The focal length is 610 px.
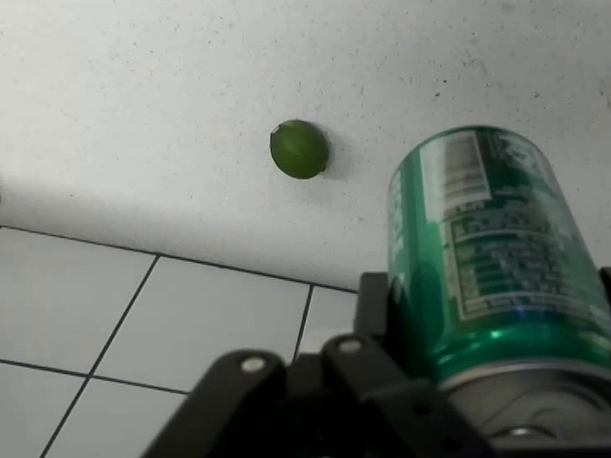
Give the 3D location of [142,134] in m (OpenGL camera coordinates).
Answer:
(-0.182, 0.107, -0.723)

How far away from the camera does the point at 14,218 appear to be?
2.725 feet

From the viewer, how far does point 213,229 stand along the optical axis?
788 millimetres

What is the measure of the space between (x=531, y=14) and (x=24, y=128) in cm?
56.7

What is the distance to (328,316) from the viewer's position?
77.1 centimetres

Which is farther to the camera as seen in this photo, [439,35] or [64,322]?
[64,322]

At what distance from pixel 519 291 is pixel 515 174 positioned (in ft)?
0.150

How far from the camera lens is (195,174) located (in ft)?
2.440

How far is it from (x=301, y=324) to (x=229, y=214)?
0.161m

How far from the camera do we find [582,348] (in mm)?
116

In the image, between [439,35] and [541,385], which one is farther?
[439,35]

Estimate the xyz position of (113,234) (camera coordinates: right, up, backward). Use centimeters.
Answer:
(-24.3, -0.8, -82.0)

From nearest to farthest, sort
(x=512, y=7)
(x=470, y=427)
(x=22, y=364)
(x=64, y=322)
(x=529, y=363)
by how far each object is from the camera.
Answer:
1. (x=470, y=427)
2. (x=529, y=363)
3. (x=512, y=7)
4. (x=22, y=364)
5. (x=64, y=322)

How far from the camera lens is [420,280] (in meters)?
0.144

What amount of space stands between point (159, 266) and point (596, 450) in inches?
29.81

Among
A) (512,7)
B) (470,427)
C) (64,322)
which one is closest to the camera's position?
(470,427)

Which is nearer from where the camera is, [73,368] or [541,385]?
[541,385]

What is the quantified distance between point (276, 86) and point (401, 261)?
0.529 m

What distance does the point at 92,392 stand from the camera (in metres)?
0.652

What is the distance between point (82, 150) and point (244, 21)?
10.19 inches

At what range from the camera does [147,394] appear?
0.655 m

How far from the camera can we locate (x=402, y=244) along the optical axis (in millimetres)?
163

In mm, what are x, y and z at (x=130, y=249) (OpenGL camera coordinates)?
(-224, -27, -829)
